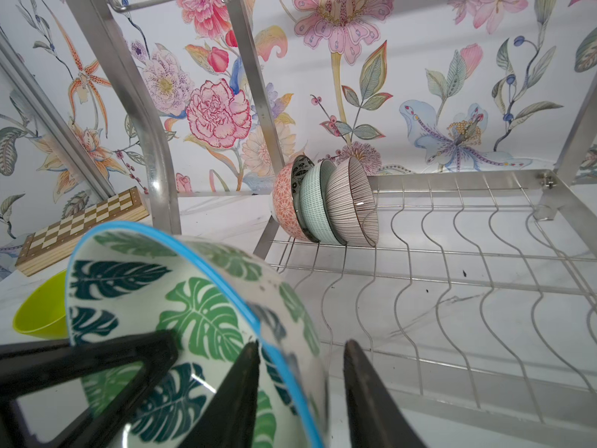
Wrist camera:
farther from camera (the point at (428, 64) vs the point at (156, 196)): point at (428, 64)
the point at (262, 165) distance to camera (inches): 23
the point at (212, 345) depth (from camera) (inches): 5
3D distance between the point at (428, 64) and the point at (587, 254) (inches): 12
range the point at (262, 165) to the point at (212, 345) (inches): 19
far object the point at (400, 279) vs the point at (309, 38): point at (309, 38)
